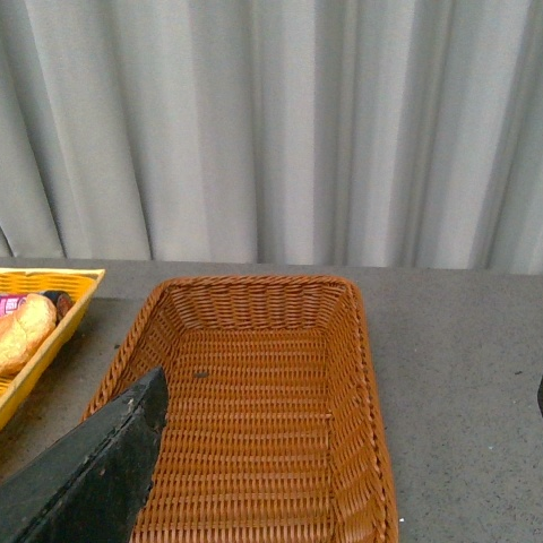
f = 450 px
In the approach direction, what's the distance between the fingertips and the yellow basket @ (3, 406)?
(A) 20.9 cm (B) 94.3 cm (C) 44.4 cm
A
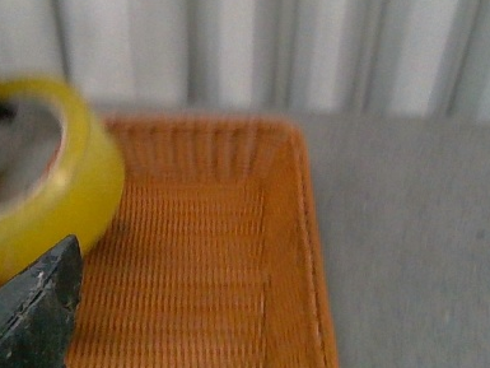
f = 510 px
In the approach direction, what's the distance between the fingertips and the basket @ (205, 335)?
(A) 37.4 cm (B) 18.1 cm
B
